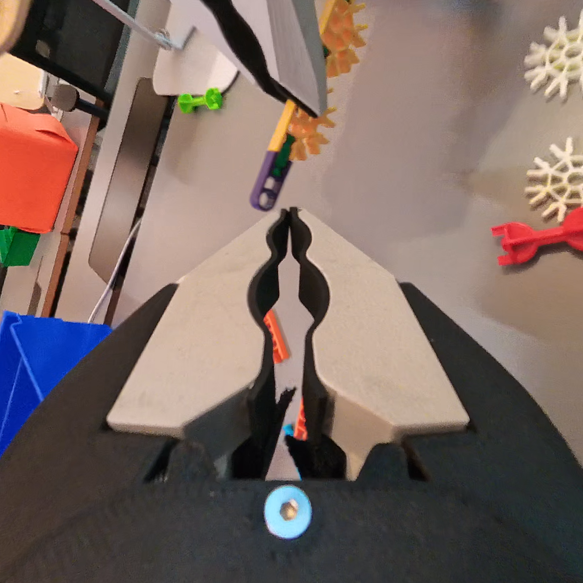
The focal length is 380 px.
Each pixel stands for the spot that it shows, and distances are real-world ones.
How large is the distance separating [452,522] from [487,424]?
0.021 m

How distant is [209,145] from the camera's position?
0.345m

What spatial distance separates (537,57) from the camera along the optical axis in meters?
0.166

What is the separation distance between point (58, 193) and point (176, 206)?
56.59 inches

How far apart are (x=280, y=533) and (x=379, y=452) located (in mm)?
19

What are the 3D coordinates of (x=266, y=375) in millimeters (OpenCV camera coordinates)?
(-5, 16, 75)

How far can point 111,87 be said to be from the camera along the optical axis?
1.250m

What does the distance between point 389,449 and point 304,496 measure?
0.052ft

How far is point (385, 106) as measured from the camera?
0.737ft

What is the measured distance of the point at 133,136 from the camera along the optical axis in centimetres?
45.4

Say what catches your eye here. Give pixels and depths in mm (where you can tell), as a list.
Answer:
- red rod (556, 234): 157 mm
- grey table (453, 308)

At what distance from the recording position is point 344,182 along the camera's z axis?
242 millimetres

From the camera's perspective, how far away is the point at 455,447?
0.209 ft

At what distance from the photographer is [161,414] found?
68mm

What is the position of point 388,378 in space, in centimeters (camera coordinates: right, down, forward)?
(1.8, 1.6, 7.3)
